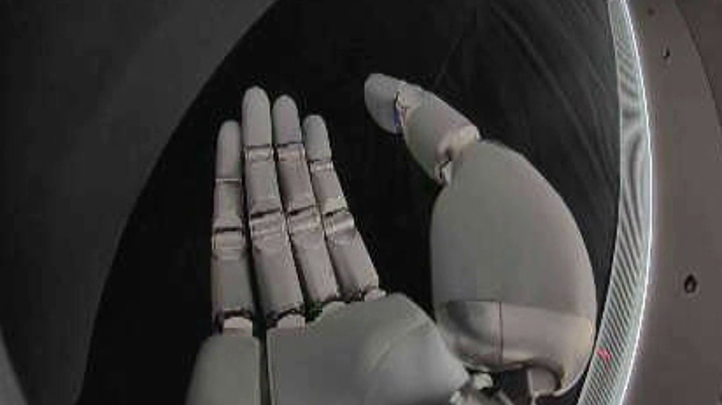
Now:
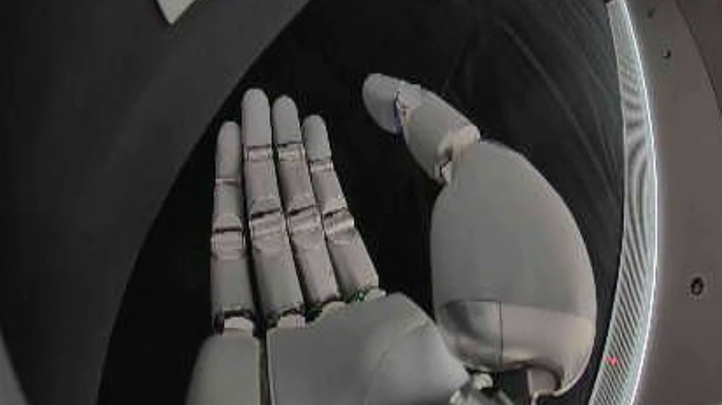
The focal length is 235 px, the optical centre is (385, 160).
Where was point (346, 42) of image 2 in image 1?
[342, 23]
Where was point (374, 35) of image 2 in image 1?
[371, 17]
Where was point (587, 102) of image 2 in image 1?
[585, 96]
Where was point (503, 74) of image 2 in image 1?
[501, 62]
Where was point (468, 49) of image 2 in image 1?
[466, 36]
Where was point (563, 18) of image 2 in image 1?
[562, 11]
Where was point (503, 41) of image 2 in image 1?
[502, 29]
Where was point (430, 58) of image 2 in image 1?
[427, 42]
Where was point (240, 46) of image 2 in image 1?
[233, 14]
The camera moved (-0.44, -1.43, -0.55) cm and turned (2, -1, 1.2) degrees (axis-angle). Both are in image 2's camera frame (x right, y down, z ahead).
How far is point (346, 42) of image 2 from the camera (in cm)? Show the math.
In image 1: (342, 23)
Lens distortion: too large to triangulate
Depth by eye ~ 56.8 cm
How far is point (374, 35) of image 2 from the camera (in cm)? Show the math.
In image 1: (371, 17)
Lens distortion: too large to triangulate
Depth by eye ~ 60.4 cm
